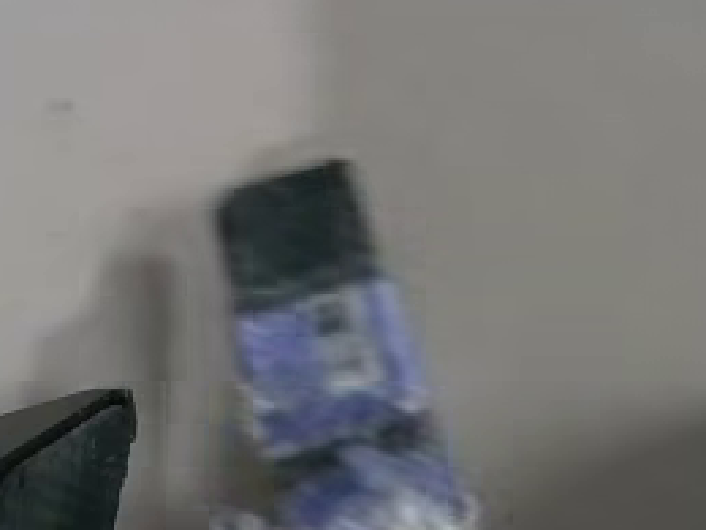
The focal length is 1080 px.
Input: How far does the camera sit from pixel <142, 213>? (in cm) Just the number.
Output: 14.0
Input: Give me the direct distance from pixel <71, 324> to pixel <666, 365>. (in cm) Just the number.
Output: 7.4
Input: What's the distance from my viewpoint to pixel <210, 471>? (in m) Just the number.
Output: 0.128
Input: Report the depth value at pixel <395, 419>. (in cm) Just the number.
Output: 10.9
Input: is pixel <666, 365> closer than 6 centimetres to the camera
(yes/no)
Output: No.
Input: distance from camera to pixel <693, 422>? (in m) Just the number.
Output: 0.123
